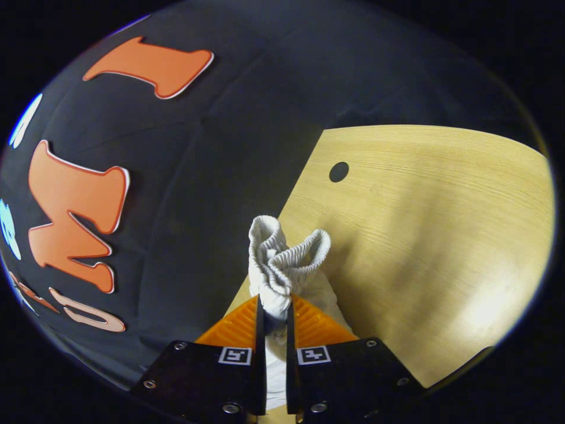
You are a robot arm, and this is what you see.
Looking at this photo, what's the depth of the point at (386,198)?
Roughly 24.2 cm

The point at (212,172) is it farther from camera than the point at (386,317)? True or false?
True

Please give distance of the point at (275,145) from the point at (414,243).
Roughly 39.9 cm

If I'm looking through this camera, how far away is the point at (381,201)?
Roughly 25.0 cm

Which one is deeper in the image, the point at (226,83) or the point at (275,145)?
The point at (275,145)

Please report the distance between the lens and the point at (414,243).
Roughly 18.4 cm

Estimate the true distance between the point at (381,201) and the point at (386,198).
Roughly 1.1 cm

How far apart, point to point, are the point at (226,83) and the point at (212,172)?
Roughly 24.3 cm

